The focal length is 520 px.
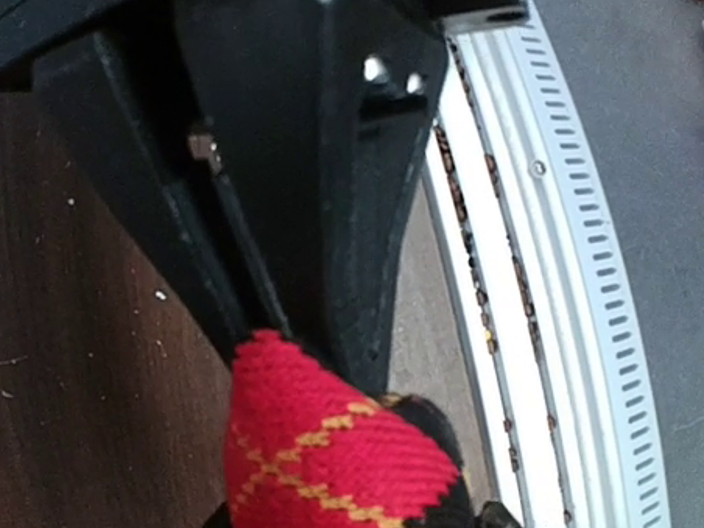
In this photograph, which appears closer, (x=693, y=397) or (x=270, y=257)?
(x=270, y=257)

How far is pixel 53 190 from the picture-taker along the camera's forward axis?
252 mm

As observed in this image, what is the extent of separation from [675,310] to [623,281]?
0.054 metres

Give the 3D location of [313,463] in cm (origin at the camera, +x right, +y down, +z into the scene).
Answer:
(-0.5, 2.5, 6.3)

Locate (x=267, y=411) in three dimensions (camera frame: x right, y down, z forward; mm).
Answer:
(-11, 20, 68)

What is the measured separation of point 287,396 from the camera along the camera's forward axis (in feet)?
0.222

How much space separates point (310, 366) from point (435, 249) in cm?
23.1

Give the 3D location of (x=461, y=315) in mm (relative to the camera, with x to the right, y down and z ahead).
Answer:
(62, 29, 289)

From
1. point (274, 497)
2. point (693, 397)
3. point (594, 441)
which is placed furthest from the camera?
point (693, 397)

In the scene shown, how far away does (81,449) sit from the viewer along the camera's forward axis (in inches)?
8.98

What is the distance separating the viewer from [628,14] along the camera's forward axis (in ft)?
1.267

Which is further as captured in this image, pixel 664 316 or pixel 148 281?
pixel 664 316

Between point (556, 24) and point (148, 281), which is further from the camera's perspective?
point (556, 24)

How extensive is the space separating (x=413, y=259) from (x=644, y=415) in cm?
19.0

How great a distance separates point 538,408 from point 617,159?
188mm

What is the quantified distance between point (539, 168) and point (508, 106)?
4.7 centimetres

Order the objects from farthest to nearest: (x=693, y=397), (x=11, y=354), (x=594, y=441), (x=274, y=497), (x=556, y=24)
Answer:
(x=556, y=24)
(x=693, y=397)
(x=594, y=441)
(x=11, y=354)
(x=274, y=497)

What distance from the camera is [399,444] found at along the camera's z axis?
0.066m

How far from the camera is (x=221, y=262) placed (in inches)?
3.07

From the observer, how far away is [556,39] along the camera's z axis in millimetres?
354

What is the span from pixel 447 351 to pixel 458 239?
2.57 inches

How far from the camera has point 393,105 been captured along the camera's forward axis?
96 mm

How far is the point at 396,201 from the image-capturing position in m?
0.100
